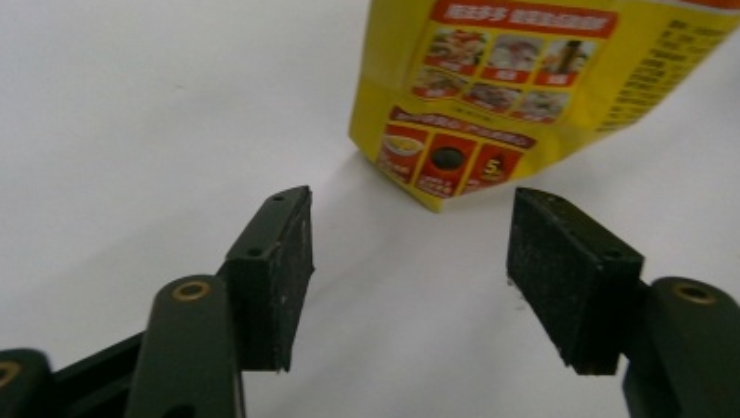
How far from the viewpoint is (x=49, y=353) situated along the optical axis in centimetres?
12.7

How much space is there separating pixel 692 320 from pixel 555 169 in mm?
144

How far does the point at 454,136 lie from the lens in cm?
14.4

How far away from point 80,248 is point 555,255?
153 millimetres

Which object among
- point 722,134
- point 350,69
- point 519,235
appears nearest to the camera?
point 519,235

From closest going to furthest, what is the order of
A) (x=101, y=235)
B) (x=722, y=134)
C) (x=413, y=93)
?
(x=413, y=93) < (x=101, y=235) < (x=722, y=134)

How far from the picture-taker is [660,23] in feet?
0.347

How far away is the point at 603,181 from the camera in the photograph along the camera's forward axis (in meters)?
0.197

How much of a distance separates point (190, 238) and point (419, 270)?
89 millimetres

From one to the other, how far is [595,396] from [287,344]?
136 mm

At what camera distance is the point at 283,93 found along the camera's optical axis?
184mm

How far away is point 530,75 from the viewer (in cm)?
11.1

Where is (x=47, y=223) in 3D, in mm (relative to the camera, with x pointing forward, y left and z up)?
(144, 116, -5)

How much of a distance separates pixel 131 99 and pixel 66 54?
3.7cm

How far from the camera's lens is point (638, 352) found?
70 millimetres

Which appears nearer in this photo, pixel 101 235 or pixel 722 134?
pixel 101 235

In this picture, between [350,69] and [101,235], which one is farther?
[350,69]

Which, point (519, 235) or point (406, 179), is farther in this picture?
point (406, 179)

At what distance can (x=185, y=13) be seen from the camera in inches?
7.59

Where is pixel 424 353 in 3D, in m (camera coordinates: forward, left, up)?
(0.149, -0.020, -0.054)

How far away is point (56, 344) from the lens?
0.422 ft

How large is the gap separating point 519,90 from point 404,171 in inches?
2.15

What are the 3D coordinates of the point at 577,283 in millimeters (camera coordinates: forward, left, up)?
(77, -40, -14)
